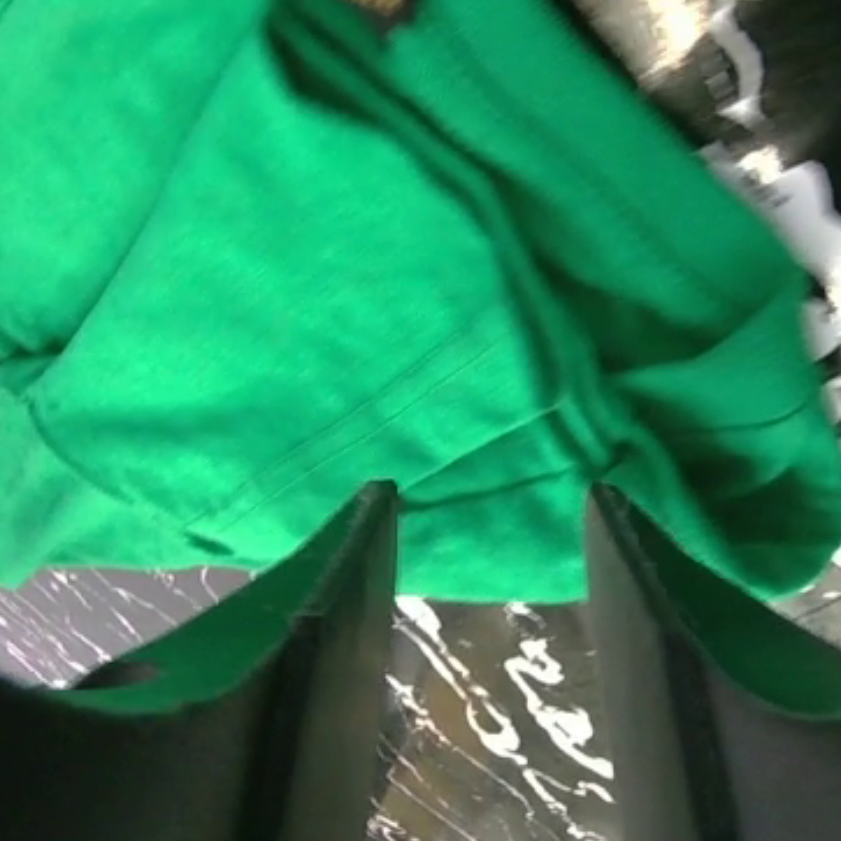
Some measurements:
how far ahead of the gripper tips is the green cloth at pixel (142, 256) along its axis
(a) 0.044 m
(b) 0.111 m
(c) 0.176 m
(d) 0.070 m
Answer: d
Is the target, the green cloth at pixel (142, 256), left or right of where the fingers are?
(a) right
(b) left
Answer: b
